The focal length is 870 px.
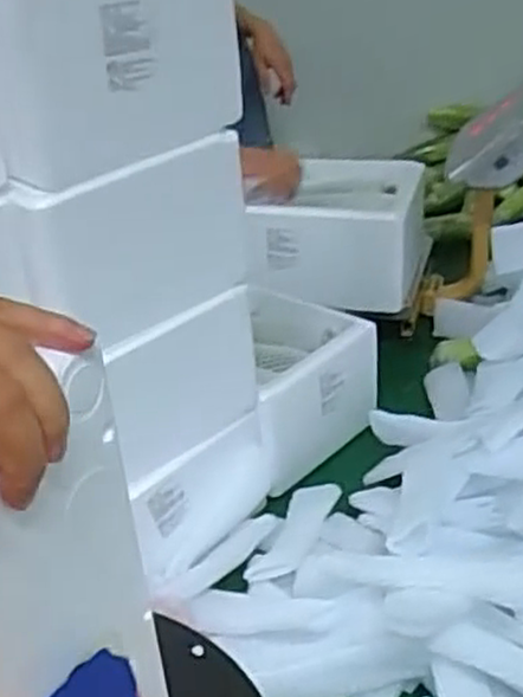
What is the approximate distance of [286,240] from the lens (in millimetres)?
1498

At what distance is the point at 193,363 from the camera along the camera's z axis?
40.95 inches

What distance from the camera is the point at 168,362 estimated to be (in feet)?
3.322

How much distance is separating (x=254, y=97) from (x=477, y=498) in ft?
3.816

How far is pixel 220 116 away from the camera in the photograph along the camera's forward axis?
94.5 cm

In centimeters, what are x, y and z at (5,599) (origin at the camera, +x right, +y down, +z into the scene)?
(-11.2, 11.0, 37.1)

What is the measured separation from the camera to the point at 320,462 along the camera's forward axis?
1296 mm

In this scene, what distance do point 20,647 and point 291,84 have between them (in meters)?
1.605

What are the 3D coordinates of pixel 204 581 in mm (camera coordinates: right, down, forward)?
(-72, 292, 1062)

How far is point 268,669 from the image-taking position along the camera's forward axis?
0.899 metres

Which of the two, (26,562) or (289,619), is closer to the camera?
(26,562)

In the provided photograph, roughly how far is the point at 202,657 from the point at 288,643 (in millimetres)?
275

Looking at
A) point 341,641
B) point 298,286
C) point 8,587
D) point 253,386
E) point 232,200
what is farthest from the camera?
point 298,286

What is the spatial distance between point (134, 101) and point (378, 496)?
0.606 m

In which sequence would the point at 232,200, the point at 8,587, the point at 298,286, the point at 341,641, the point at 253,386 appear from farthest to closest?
the point at 298,286, the point at 253,386, the point at 232,200, the point at 341,641, the point at 8,587

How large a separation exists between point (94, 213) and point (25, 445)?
64.2cm

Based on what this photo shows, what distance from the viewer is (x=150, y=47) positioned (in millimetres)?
867

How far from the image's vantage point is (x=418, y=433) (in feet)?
4.034

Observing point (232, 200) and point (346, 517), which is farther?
point (346, 517)

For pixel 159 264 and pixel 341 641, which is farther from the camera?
pixel 159 264

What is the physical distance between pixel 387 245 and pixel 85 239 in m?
0.611

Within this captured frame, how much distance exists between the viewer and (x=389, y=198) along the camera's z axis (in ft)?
5.065

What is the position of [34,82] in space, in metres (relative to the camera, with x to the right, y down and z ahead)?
(-0.218, -0.253, 0.873)
